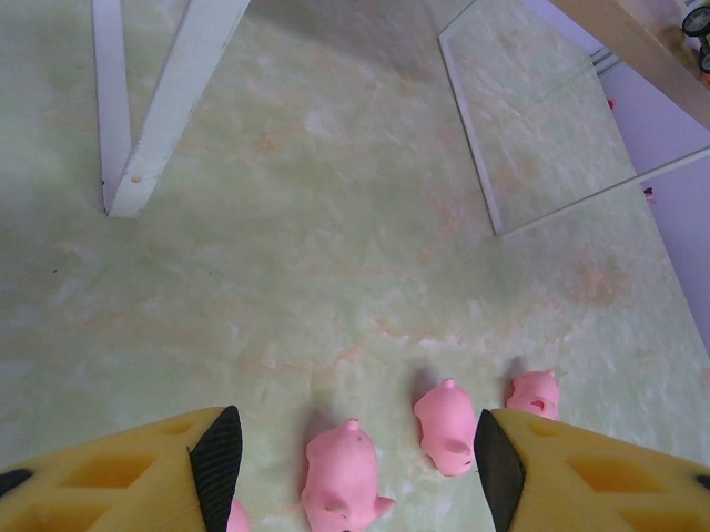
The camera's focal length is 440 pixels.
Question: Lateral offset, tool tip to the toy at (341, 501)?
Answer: Left by 0.007 m

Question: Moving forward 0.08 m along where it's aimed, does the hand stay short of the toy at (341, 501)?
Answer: No

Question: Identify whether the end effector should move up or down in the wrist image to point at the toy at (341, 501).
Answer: Down

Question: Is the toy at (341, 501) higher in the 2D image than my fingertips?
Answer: No

